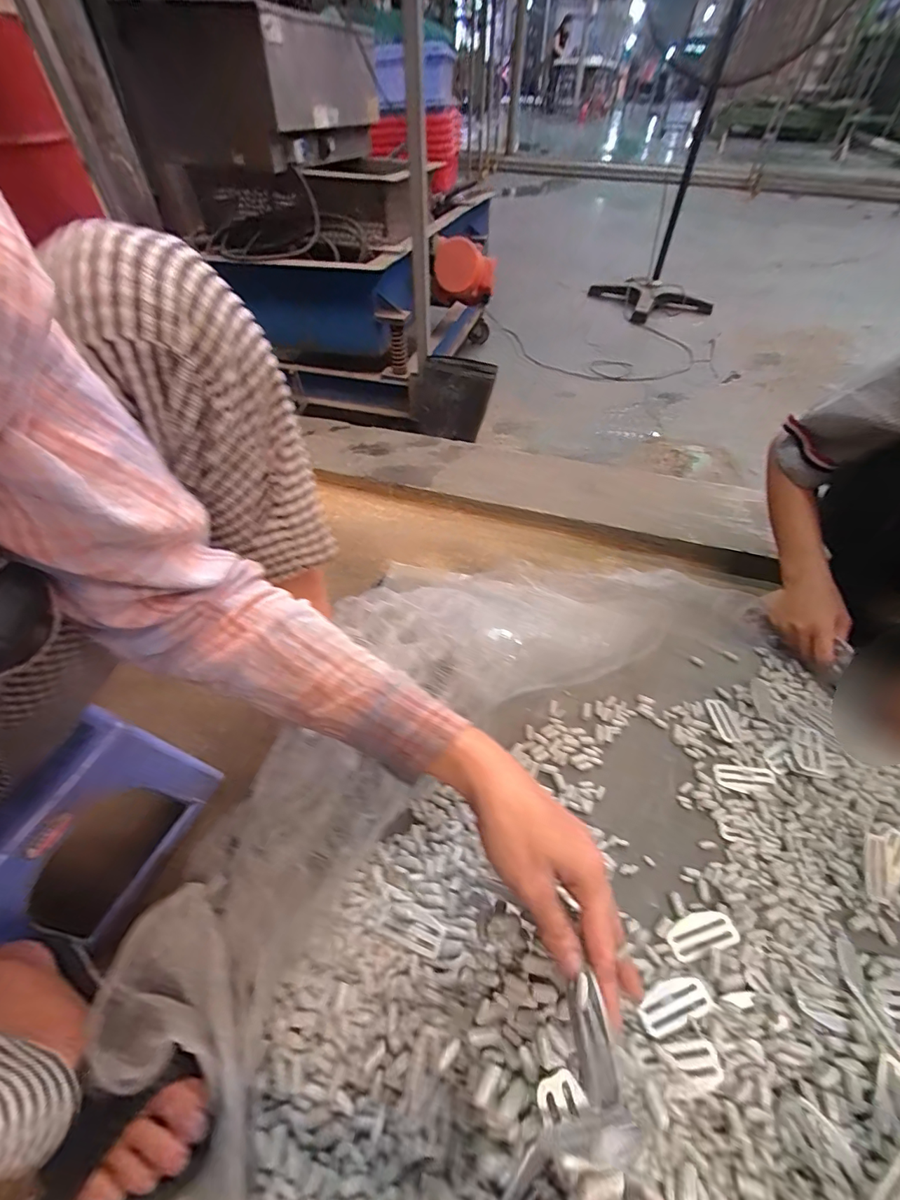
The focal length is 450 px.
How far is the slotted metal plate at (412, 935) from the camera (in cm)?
37.3
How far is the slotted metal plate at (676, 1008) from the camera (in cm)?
37.5
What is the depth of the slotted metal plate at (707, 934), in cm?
41.1
